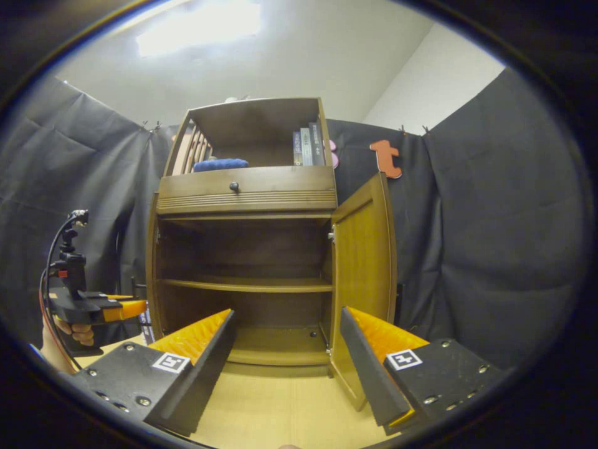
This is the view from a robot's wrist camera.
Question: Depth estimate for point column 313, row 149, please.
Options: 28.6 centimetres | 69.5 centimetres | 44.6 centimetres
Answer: 69.5 centimetres

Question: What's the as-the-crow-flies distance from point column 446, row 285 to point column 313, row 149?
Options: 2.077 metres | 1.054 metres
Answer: 1.054 metres

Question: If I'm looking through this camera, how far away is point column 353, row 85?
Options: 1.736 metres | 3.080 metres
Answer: 1.736 metres

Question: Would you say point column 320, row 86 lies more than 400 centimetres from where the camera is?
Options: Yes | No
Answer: No

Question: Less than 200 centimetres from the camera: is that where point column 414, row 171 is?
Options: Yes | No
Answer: Yes

